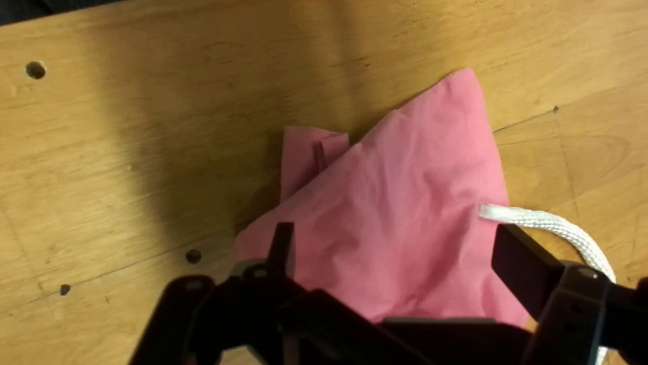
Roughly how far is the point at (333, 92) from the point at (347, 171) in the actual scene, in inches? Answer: 2.4 inches
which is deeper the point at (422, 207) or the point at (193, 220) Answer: The point at (422, 207)
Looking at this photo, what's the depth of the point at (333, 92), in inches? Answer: 9.5 inches
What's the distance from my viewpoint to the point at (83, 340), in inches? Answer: 8.4 inches
